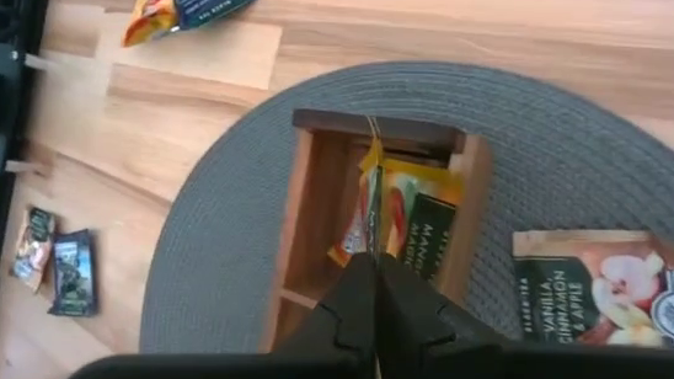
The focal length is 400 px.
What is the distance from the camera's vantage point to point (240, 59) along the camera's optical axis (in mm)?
274

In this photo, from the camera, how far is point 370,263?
0.096m

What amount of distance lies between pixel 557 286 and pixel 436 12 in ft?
0.480

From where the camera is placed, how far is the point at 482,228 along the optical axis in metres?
0.189

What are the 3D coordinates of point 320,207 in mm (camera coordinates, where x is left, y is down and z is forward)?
(8, 9, 193)

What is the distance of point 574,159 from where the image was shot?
174 millimetres

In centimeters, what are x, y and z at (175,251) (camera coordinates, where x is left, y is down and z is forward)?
(11.8, 4.6, 28.9)

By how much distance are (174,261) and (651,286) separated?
0.277 m

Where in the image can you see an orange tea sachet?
(373, 195)

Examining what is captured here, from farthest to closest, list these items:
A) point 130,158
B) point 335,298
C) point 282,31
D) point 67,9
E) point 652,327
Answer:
1. point 67,9
2. point 130,158
3. point 282,31
4. point 652,327
5. point 335,298

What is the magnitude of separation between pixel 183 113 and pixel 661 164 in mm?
284

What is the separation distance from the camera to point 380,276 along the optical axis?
8.8 centimetres

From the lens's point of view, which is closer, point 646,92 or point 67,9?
point 646,92

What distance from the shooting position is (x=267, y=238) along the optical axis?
0.249m

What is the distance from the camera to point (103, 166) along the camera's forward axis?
0.341 meters

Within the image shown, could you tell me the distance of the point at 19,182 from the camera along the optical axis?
0.410 meters

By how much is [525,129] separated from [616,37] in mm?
51

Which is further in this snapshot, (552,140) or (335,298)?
(552,140)
